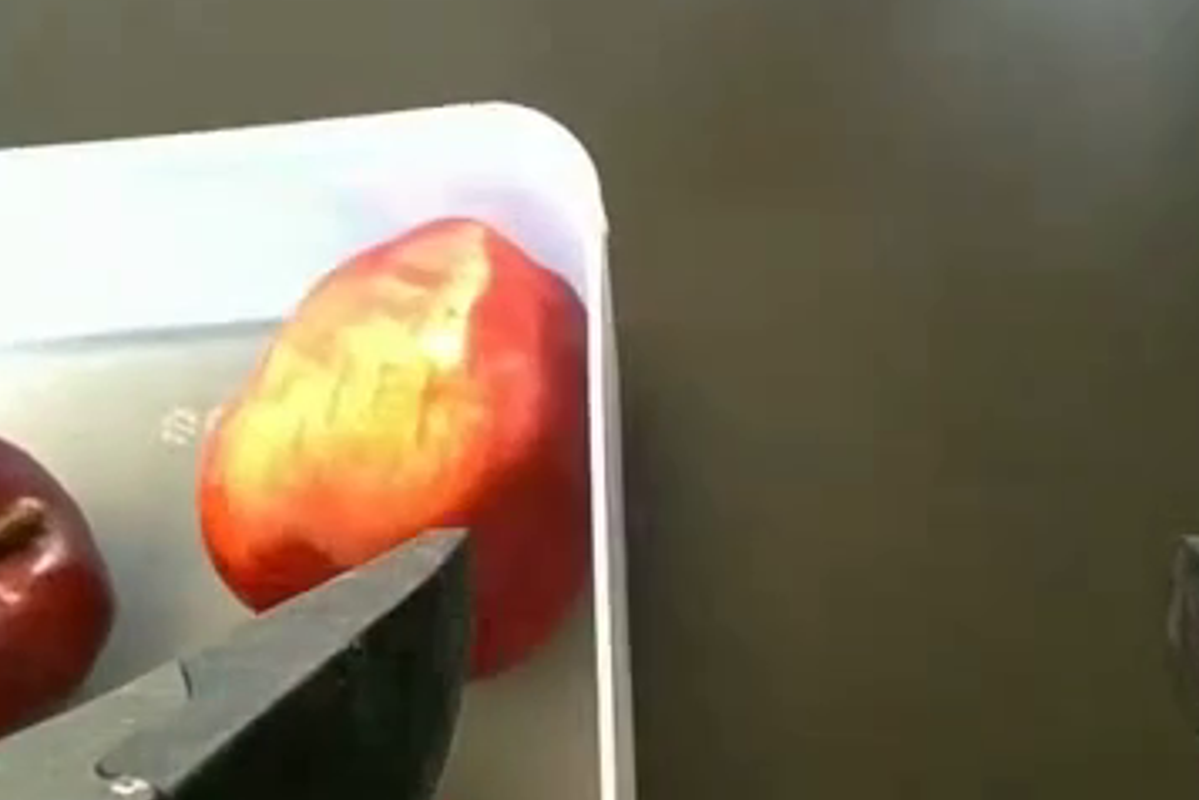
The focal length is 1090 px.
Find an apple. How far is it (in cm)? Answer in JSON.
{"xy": [401, 425], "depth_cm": 16.0}
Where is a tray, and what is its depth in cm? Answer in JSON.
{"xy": [119, 300], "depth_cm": 21.7}
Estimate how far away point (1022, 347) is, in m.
0.22
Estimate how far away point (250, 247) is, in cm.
19.6
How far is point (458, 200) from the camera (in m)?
0.18
